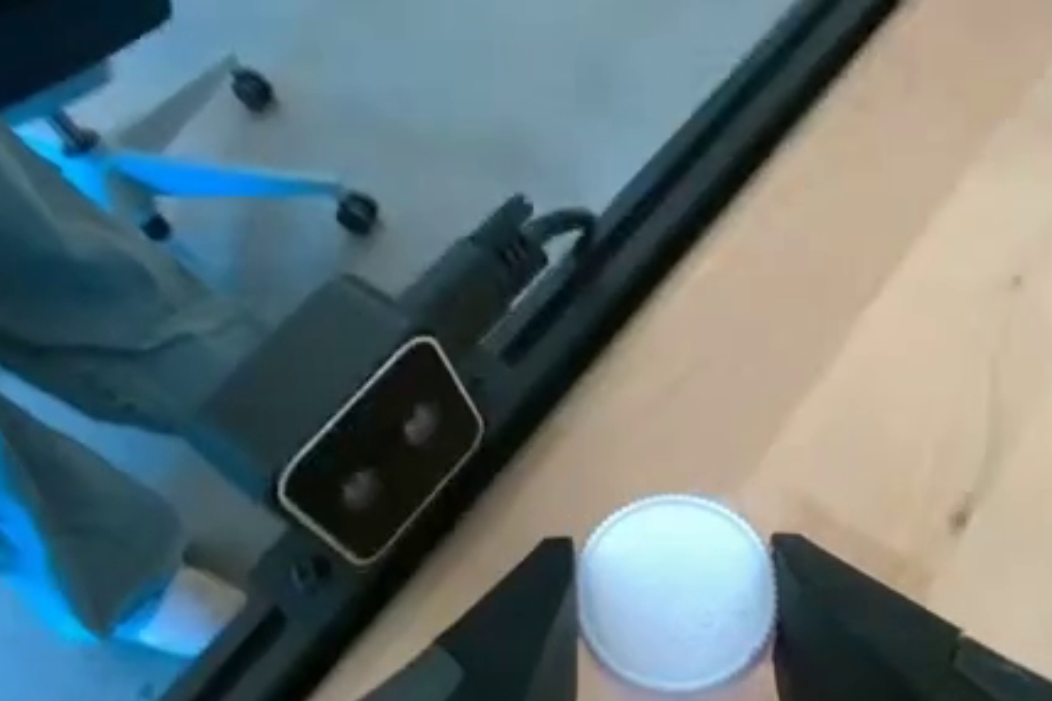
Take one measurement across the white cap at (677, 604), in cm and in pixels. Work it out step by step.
True size ≈ 2.5 cm
Opposite edges: (677, 495), (677, 689)
Apparent size = 689 − 495 = 194 px
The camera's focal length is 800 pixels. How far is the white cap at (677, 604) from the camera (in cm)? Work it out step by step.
Depth = focal length × true size / apparent size = 800 × 2.5 / 194 = 10.3 cm
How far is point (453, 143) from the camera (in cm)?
136.6
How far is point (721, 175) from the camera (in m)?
0.233
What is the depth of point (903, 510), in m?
0.186
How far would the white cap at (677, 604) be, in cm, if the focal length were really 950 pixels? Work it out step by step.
Depth = focal length × true size / apparent size = 950 × 2.5 / 194 = 12.2 cm
